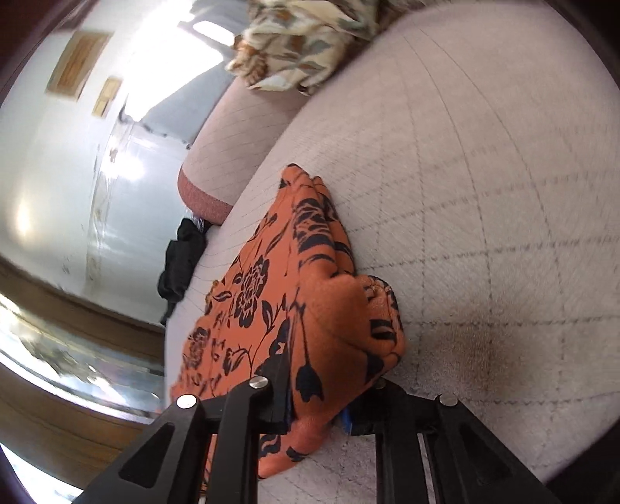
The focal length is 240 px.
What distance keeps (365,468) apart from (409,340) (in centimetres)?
8.2

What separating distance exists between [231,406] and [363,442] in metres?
0.09

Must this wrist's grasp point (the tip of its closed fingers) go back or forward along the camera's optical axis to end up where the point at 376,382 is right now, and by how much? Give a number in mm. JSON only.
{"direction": "back", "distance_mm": 49}

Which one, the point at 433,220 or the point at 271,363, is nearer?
the point at 271,363

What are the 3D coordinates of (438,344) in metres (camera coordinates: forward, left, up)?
(0.101, -0.060, -0.037)

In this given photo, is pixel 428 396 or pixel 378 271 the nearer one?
pixel 428 396

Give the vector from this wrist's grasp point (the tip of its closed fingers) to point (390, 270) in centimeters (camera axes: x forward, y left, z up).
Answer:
(1.1, -4.5, 3.5)

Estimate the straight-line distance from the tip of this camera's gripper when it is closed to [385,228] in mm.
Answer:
83

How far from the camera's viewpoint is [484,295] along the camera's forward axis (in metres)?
0.09

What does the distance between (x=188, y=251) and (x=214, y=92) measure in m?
0.50

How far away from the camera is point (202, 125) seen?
1.979ft

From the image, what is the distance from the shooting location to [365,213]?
0.582ft

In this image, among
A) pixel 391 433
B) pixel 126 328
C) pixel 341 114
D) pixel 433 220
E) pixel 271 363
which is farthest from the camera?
pixel 126 328

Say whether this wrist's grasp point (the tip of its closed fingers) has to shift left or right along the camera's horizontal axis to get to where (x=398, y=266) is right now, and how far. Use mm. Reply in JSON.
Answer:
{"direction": "right", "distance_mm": 49}

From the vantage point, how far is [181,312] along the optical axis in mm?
645

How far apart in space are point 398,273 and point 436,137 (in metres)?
0.11

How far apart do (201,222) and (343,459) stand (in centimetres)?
74.4

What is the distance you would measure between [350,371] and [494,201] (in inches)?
4.47

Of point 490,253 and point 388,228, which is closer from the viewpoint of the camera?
point 490,253

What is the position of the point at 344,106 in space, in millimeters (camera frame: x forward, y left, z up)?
(280, -43, 231)

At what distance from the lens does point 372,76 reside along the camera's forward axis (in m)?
0.24

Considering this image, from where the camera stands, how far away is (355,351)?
0.07 m

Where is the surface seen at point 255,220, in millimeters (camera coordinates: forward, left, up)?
(383, 98, 79)

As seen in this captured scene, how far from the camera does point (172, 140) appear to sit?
2.176 ft

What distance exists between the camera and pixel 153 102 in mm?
496

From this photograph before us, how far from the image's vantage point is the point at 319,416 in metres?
0.07

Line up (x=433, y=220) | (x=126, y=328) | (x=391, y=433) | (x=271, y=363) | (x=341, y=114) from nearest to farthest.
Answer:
(x=391, y=433), (x=271, y=363), (x=433, y=220), (x=341, y=114), (x=126, y=328)
